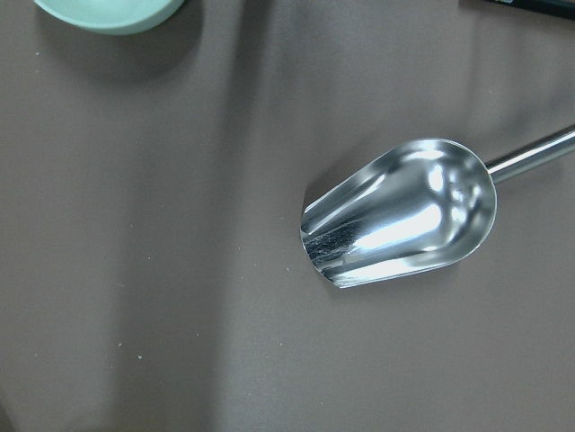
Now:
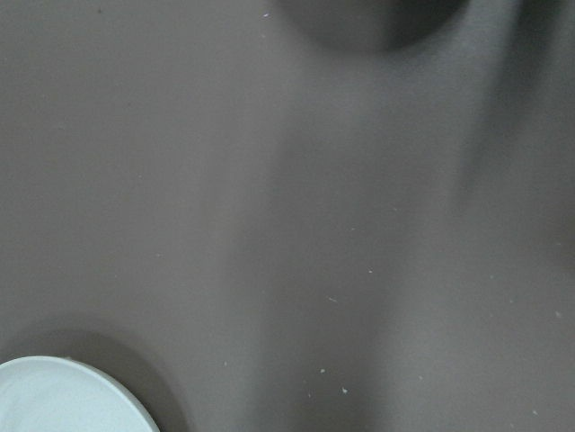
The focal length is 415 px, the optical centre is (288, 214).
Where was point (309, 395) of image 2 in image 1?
[113, 368]
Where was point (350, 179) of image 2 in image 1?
[124, 186]
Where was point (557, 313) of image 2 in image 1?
[288, 268]
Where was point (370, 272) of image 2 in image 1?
[149, 259]
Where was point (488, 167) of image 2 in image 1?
[226, 166]
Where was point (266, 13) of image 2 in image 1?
[35, 54]
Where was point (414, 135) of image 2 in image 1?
[169, 146]
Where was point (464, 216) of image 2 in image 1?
[214, 205]
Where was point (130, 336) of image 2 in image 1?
out of view
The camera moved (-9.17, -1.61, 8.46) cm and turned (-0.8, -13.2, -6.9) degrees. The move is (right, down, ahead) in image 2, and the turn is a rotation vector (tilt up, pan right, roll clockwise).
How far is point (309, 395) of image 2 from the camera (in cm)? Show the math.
In image 1: (113, 368)
Lens distortion: small
With the camera's turn undone = (113, 368) rotated by (0.8, 13.2, 6.9) degrees = (202, 336)
Parallax in x = 202 − 309 = -107 px
Pixels from centre = 202 − 288 = -86 px
Depth = (focal length × move right − pixels from centre × move ahead) / parallax = (415 × (-9.17) − (-86) × 8.46) / (-107) = (-3805.55 − (-727.56)) / (-107) = -3077.99 / (-107) = 28.8 cm
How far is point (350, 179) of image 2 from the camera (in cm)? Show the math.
In image 1: (124, 186)
Lens distortion: small
With the camera's turn undone = (124, 186) rotated by (0.8, 13.2, 6.9) degrees = (231, 169)
Parallax in x = 231 − 350 = -119 px
Pixels from centre = 231 − 288 = -57 px
Depth = (focal length × move right − pixels from centre × move ahead) / parallax = (415 × (-9.17) − (-57) × 8.46) / (-119) = (-3805.55 − (-482.22)) / (-119) = -3323.33 / (-119) = 27.9 cm
